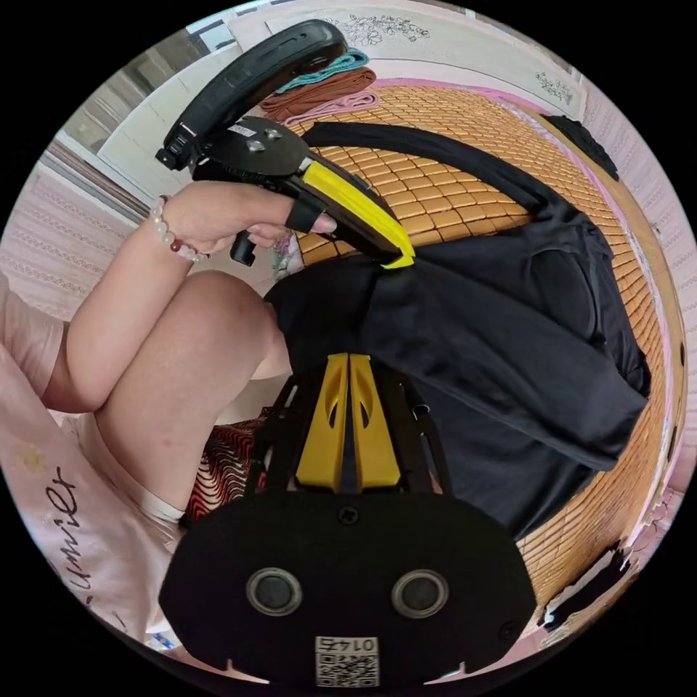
Of the spot at (398, 401) and the spot at (385, 522), the lower depth value goes to the spot at (385, 522).
The spot at (414, 509) is at a depth of 44 millimetres.
Comparing the spot at (484, 208) with the spot at (381, 454), the nearer to the camera is the spot at (381, 454).
Taking depth into account, the spot at (270, 511) and the spot at (381, 454) are 40 millimetres apart.
The distance from the spot at (484, 208) to the spot at (385, 522) is 372 millimetres.
Compared with the spot at (270, 511), the spot at (308, 380) is farther from the lens by 53 millimetres.
